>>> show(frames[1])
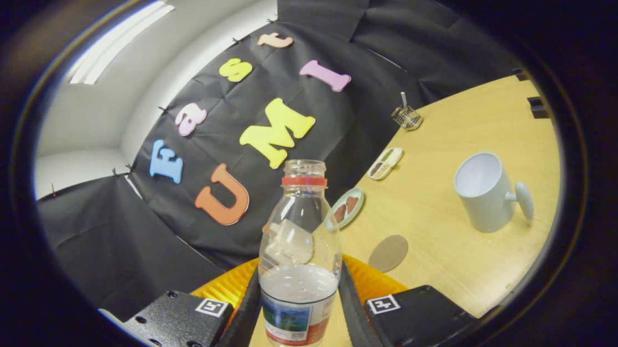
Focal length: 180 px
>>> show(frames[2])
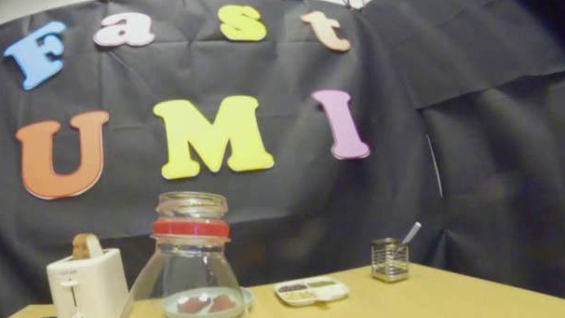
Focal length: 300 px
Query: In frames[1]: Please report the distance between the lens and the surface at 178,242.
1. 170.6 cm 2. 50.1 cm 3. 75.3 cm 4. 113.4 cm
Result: 3.
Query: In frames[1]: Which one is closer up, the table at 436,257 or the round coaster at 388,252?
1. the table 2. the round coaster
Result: 1.
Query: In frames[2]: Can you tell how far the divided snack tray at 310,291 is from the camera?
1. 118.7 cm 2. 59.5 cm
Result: 2.
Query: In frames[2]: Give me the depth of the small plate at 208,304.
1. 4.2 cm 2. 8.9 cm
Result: 2.
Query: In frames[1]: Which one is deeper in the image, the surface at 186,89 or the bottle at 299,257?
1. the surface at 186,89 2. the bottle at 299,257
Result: 1.
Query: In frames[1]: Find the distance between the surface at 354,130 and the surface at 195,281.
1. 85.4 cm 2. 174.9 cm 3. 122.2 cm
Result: 3.
